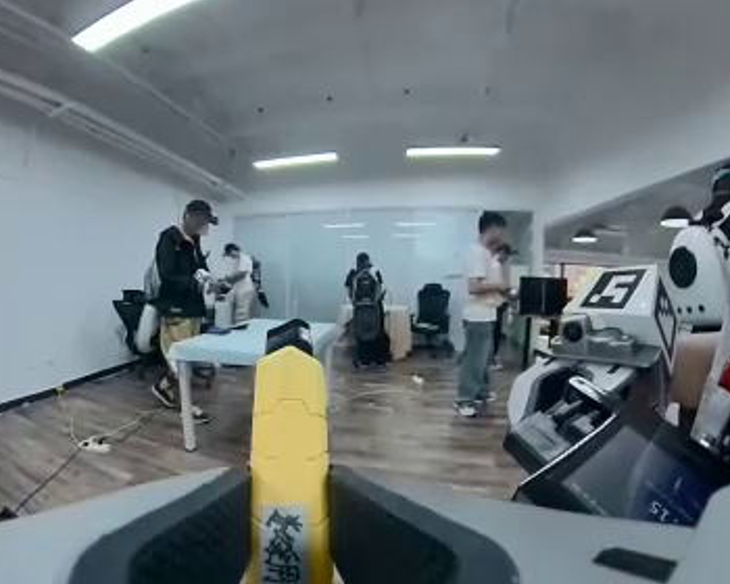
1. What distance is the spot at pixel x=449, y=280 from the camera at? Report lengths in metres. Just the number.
5.101
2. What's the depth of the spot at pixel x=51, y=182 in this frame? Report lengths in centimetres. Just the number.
201.3
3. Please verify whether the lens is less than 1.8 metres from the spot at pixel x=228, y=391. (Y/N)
N.
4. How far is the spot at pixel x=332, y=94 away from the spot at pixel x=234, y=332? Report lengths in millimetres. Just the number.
3400
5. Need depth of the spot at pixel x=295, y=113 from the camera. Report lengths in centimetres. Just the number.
414.1
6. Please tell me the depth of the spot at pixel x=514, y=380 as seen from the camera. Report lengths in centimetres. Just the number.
354.6
